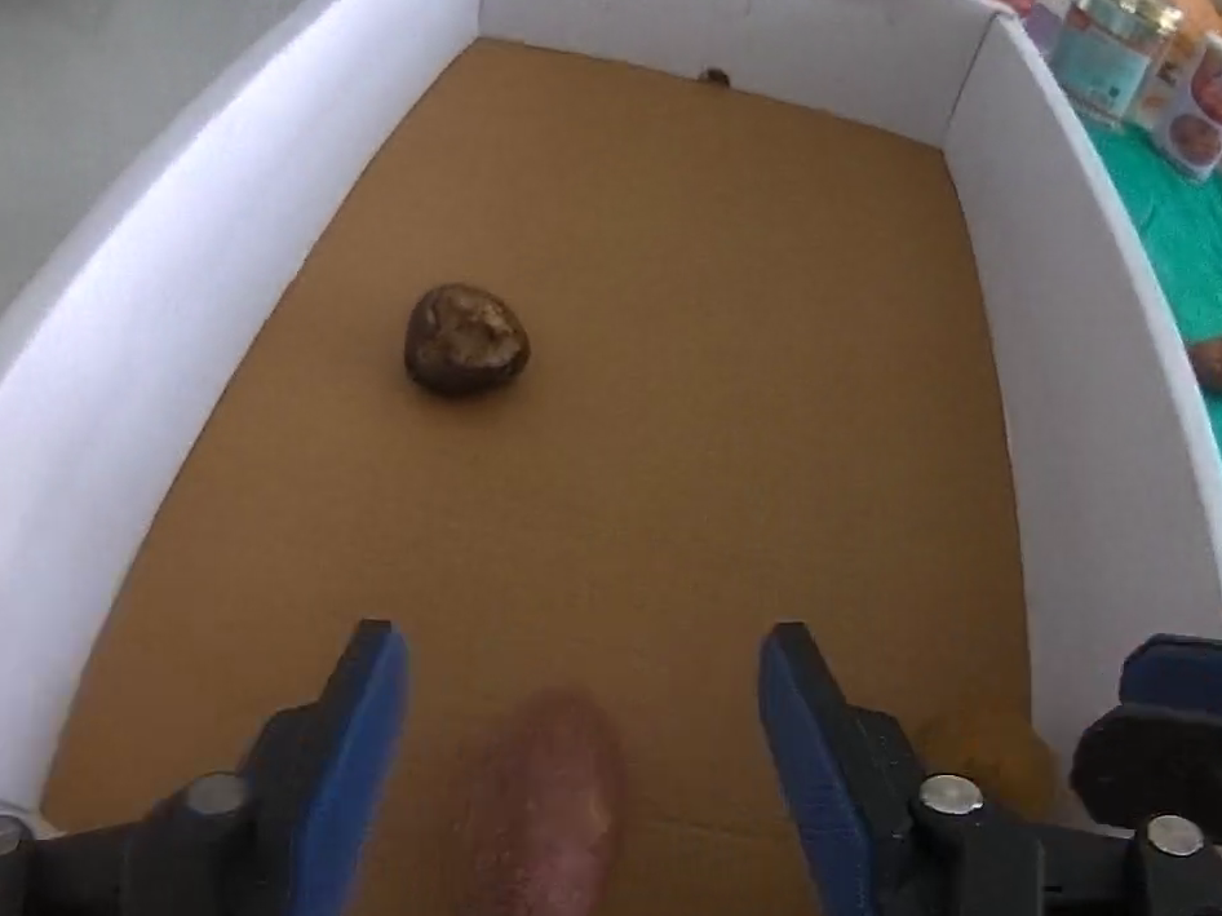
With respect to the picture, does the blurred reddish sweet potato head down or up to reach the dark brown round fruit seen at (x=465, y=339)? Format: JSON
=> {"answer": "up"}
Is the dark brown round fruit seen at (x=465, y=339) more than 0.03 m in width? Format: JSON
=> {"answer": true}
The dark brown round fruit seen at (x=465, y=339) is the goal; which way does the blurred reddish sweet potato move relative to the camera: farther or closer? Format: JSON
=> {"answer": "farther"}
